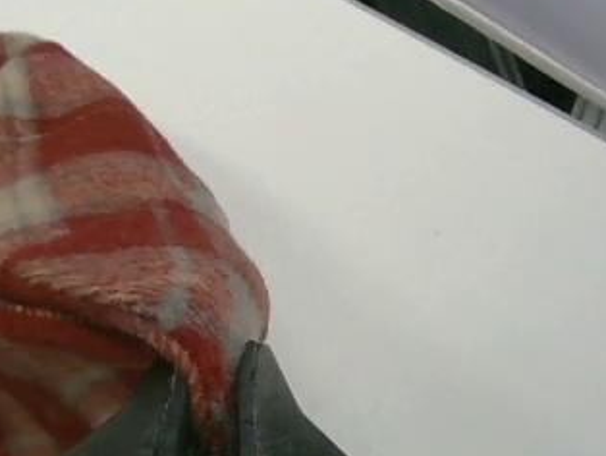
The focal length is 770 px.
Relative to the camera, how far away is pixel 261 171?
47.3 centimetres

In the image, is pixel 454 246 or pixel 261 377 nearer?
pixel 261 377

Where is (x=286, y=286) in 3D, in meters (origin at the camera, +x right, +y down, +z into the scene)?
(-0.010, 0.034, 0.444)

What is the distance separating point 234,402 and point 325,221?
358 millimetres

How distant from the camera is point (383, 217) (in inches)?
18.90

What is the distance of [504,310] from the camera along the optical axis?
0.474 m

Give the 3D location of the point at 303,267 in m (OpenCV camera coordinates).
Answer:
(0.000, 0.024, 0.452)

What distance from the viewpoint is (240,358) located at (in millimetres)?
133

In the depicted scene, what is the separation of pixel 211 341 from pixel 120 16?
1.350 ft

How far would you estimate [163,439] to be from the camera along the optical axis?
0.094 meters

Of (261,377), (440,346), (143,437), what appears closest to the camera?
(143,437)

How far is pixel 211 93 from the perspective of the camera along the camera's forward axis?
48.8 centimetres

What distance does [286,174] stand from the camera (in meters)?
0.476

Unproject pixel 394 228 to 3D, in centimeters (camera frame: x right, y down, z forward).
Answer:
(5.6, 0.1, 47.9)

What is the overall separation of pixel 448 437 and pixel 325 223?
0.472ft

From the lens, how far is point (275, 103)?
0.497 m

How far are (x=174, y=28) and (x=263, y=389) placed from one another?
1.396 ft

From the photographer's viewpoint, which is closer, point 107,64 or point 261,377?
point 261,377

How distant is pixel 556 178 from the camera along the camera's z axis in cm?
52.8

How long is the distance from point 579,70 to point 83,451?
549 millimetres

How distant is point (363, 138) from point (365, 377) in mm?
159

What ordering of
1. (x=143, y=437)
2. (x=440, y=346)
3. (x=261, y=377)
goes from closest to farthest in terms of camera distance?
(x=143, y=437), (x=261, y=377), (x=440, y=346)
